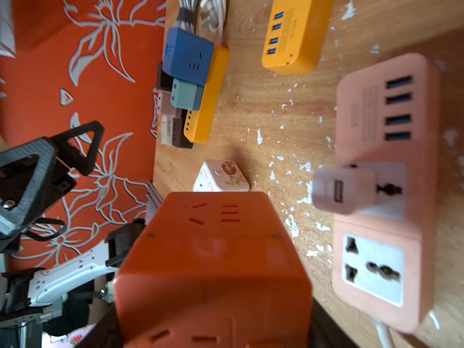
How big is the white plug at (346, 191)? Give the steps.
True size: about 4.2 cm
Edge pixels: (312, 191), (376, 191)
Size in the image = 376 - 312 = 64 px
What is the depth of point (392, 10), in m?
0.148
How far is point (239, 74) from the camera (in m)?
0.299
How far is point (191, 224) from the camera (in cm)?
8.0
